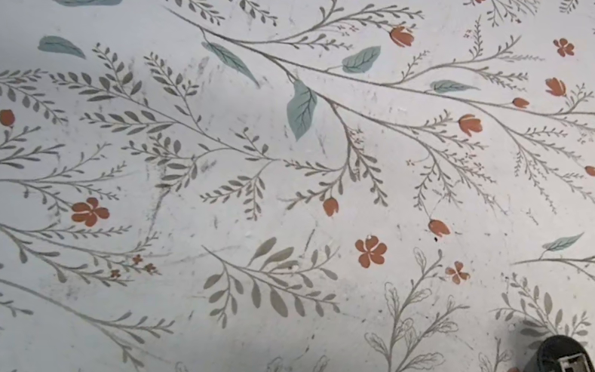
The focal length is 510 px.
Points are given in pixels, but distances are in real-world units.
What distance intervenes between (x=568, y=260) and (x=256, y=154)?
17.5 cm

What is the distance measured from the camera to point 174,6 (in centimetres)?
34.8

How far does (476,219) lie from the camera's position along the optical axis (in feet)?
0.87

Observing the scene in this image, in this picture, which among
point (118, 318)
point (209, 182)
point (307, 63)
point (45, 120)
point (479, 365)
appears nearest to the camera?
point (479, 365)

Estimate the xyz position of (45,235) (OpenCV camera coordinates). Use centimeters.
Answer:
(-10.5, 2.4, 26.4)

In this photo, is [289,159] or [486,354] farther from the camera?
[289,159]

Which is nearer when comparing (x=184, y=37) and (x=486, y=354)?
(x=486, y=354)

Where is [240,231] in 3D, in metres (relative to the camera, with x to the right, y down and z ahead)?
(-0.025, 0.022, 0.264)

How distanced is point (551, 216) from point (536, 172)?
0.03 m

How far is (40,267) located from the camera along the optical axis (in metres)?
0.26

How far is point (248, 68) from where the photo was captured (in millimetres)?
323

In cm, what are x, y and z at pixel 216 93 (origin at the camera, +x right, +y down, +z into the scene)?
(-3.9, -4.3, 31.2)

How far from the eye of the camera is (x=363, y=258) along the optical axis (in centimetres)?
25.4

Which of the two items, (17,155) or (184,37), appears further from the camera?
(184,37)

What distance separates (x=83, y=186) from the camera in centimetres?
27.9

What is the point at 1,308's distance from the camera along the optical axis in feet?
0.81

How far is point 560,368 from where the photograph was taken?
0.624 ft

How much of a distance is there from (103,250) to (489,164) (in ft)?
0.66

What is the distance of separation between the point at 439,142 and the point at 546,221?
0.248 ft

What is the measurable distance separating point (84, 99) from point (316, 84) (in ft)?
0.38

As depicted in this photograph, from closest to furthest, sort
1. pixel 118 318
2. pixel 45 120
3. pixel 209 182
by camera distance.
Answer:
pixel 118 318
pixel 209 182
pixel 45 120

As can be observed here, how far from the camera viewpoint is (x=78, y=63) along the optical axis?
322mm

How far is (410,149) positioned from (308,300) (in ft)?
0.34
